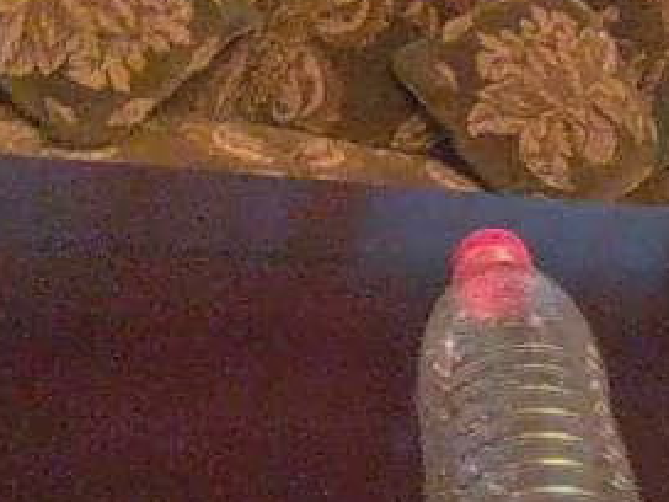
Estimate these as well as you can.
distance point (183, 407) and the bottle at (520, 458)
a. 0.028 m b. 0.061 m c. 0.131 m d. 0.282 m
c
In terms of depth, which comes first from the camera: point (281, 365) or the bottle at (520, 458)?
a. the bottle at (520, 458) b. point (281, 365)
a
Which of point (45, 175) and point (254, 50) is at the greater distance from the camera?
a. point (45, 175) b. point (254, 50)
b
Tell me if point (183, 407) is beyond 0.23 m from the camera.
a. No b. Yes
b
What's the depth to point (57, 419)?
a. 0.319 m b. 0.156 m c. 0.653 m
a
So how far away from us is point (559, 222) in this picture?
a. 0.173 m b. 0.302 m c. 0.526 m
c
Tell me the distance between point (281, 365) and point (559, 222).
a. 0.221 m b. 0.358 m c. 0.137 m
a
